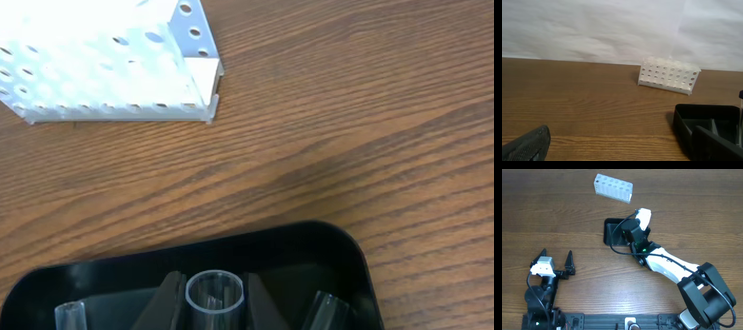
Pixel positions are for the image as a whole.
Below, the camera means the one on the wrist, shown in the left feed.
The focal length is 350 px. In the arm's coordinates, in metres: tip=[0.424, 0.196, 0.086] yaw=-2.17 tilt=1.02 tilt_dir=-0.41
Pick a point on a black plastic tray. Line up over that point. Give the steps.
Black plastic tray: at (353, 270)
Where the gripper would land: (215, 293)
Error right in the picture ≈ 0.046 m
Error up in the picture ≈ 0.025 m
Picture right, in the arm's axes = (cos(yaw), sin(yaw)) = (cos(-2.17), sin(-2.17)) = (-0.564, -0.826)
Picture up, in the arm's axes = (-sin(yaw), cos(yaw)) = (0.826, -0.564)
Move = error right × picture right + error up × picture up = 0.046 × (-0.564, -0.826) + 0.025 × (0.826, -0.564) = (-0.005, -0.052) m
Target = tip + move = (0.424, 0.196) + (-0.005, -0.052) = (0.419, 0.144) m
Length of the move = √((-0.005)² + (-0.052)²) = 0.052 m
Lined up already (within 0.02 m)? 0.052 ≥ 0.02, so no
